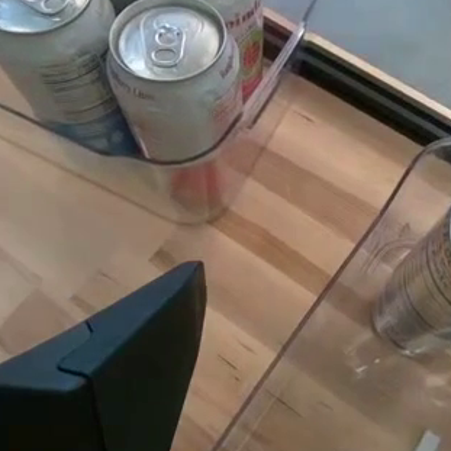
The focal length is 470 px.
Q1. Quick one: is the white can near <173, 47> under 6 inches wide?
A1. Yep

